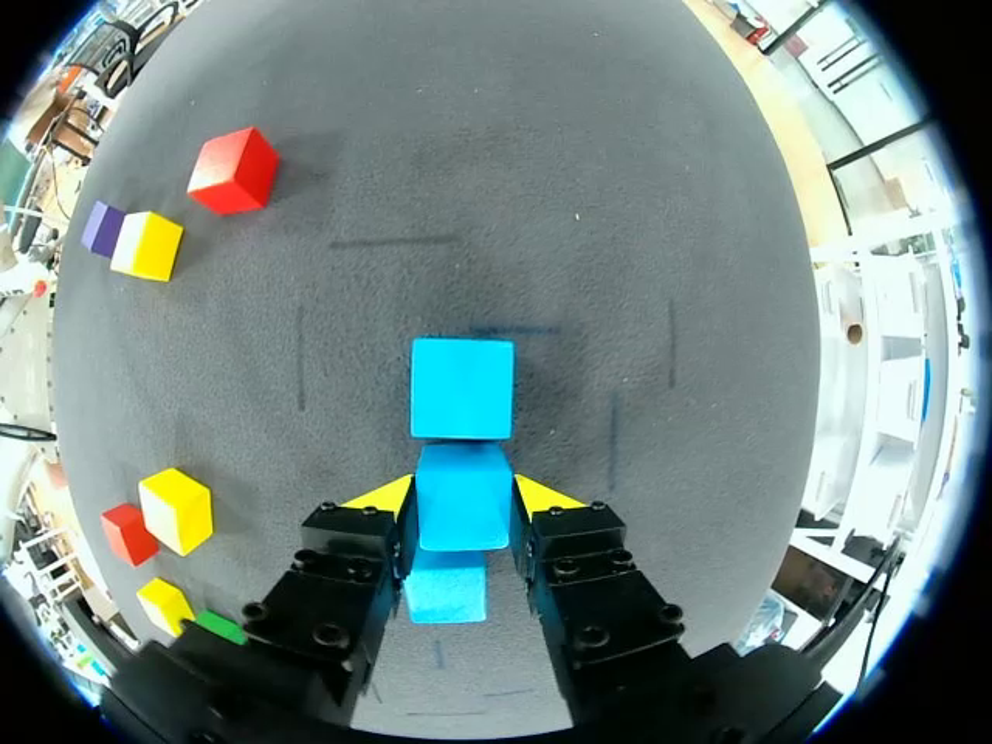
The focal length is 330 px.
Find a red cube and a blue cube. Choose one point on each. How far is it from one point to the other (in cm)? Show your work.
Red cube: at (233, 179), depth ≈ 8.9 cm
Blue cube: at (459, 375), depth ≈ 9.6 cm
Gap across the image ≈ 12.0 cm
Depth gap = 9.6 - 8.9 = 0.7 cm
Straight-line distance = √(gap across the image² + depth gap²) = √(12.0² + 0.7²) = 12.0 cm
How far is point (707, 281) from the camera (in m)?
0.13
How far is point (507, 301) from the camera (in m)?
0.13
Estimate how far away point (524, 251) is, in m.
0.13
